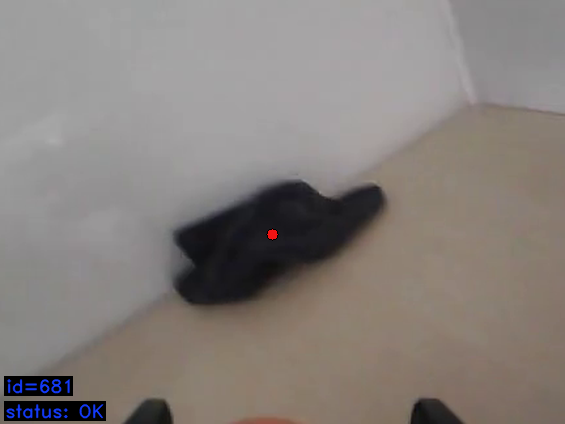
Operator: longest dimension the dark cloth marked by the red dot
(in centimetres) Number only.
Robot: 22
